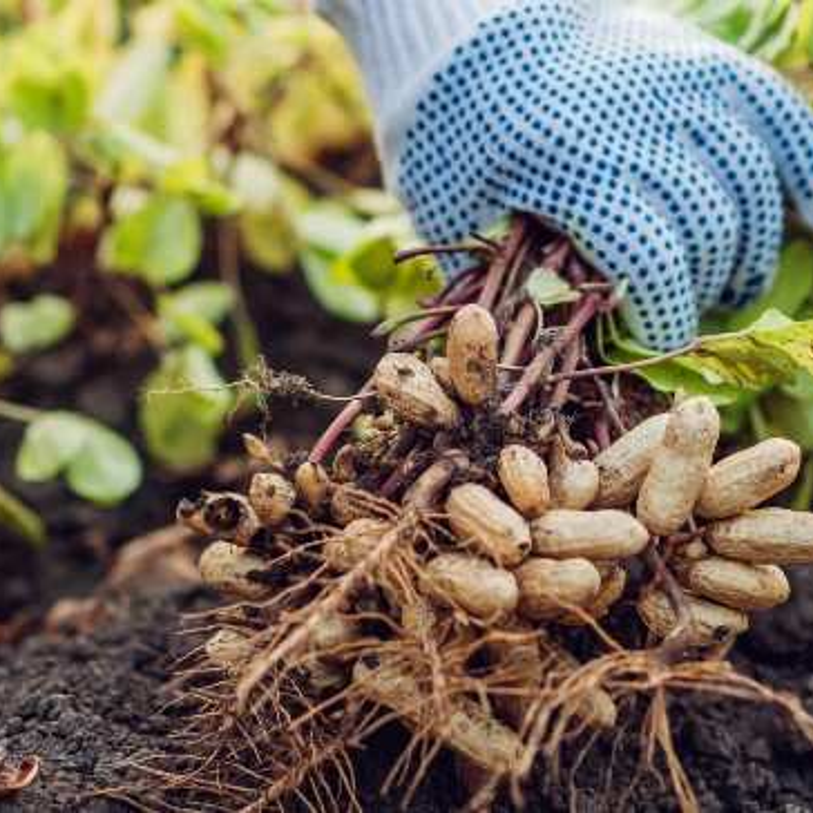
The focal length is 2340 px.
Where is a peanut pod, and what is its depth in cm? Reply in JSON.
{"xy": [441, 718], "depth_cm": 51.6}
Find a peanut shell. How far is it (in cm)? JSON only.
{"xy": [776, 537], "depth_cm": 52.8}
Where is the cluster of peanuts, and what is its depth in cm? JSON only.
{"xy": [543, 512], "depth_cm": 52.0}
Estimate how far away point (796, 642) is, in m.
0.64
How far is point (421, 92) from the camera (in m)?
0.61
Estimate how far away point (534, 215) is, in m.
0.60
